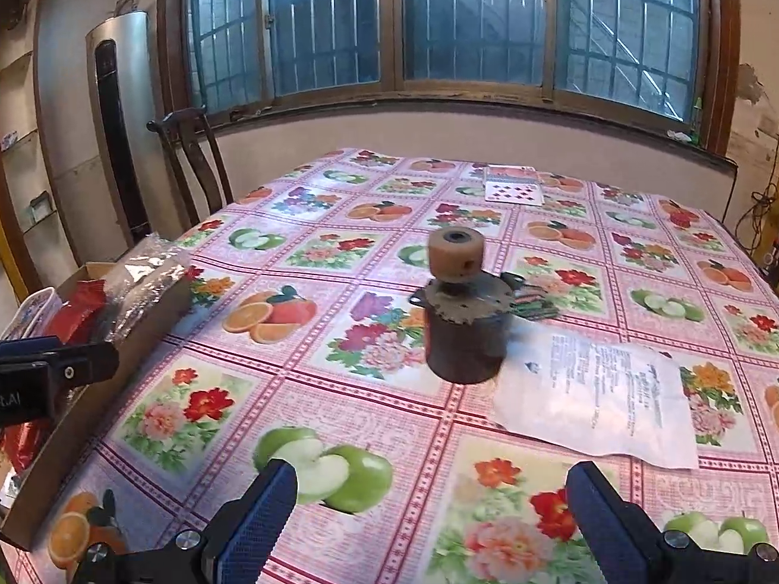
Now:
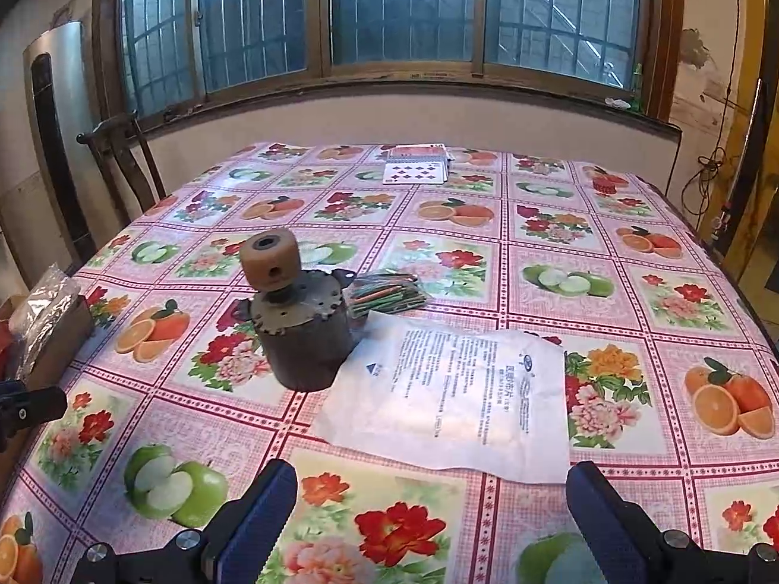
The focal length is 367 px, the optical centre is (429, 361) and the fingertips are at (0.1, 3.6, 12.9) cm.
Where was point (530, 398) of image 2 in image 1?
[659, 401]
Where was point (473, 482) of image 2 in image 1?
[623, 468]
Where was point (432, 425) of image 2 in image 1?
[591, 417]
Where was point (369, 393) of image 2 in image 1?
[534, 388]
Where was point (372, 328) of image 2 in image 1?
[516, 332]
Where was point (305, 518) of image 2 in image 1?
[481, 500]
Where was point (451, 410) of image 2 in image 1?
[605, 405]
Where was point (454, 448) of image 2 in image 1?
[609, 438]
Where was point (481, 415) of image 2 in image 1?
[628, 411]
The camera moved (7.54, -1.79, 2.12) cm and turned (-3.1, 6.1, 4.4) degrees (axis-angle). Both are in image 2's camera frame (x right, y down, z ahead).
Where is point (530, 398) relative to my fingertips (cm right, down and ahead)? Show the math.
In image 1: (659, 401)
Lens distortion: too large to triangulate
Depth by eye ~ 20.2 cm
Right of the camera ~ 5.7 cm
Down from the camera ~ 2.1 cm
From the fingertips = (right, down, depth) - fingertips = (5.7, 2.1, 20.2) - (0.1, 3.6, 12.9) = (5.6, -1.5, 7.3) cm
Between the fingers? no
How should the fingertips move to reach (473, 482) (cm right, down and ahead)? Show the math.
In image 1: (623, 468)
Lens distortion: too large to triangulate
Depth by eye ~ 18.1 cm
Right of the camera ~ 2.3 cm
Down from the camera ~ 6.3 cm
From the fingertips = (right, down, depth) - fingertips = (2.3, 6.3, 18.1) - (0.1, 3.6, 12.9) = (2.2, 2.7, 5.2) cm
Between the fingers? no
